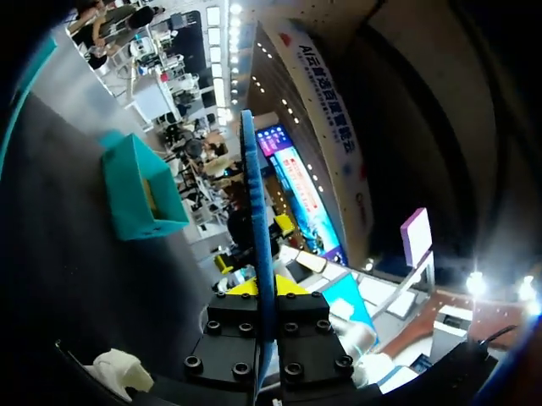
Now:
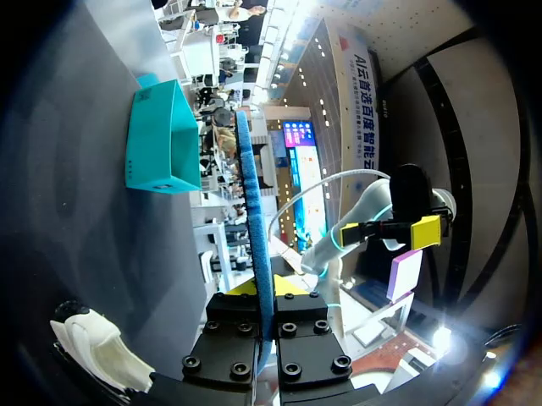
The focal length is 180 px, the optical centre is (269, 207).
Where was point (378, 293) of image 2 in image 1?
[400, 263]
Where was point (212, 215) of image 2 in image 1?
[216, 243]
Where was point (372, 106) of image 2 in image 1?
[332, 89]
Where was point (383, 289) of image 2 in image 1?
[402, 258]
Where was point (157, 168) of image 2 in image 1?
[141, 217]
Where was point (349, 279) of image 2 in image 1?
[367, 261]
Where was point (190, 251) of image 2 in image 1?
[201, 283]
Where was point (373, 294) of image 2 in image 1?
[396, 266]
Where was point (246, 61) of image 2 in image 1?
[201, 87]
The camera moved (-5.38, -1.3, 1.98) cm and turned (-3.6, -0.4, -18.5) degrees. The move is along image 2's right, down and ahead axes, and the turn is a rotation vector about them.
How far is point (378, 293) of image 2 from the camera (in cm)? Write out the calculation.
Same point in image 1: (400, 263)
Lens distortion: too large to triangulate
Depth ≈ 344.5 cm
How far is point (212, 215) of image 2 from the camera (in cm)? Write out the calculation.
Same point in image 1: (216, 243)
Lens distortion: small
Corrected for the turn = (216, 243) rotated by (3.6, 0.4, 18.5) degrees = (211, 213)
Parallax in y = 213 − 215 = -2 px, too small to triangulate
Depth ≈ 460.9 cm
